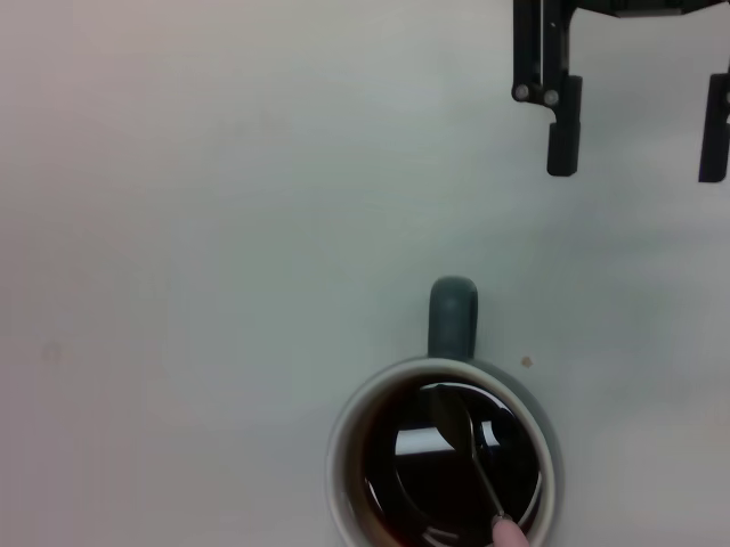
Give the depth of the spot at (355, 418) relative to the camera. Report lengths in centimeters. Tell me briefly.
Maybe 25.8 cm.
Looking at this photo, is the spot at (200, 343) or the cup seen at (453, 319) farther from where the picture was taken? Tell me briefly.
the spot at (200, 343)
Distance of the cup seen at (453, 319) relative to the spot at (115, 263) (centimeters)? Tell me briefly.
It's about 19.4 cm.
how much further is the spot at (115, 263) than the spot at (551, 362) from the cam
Report lengths in centimeters. Tell me briefly.
Roughly 5.7 cm.
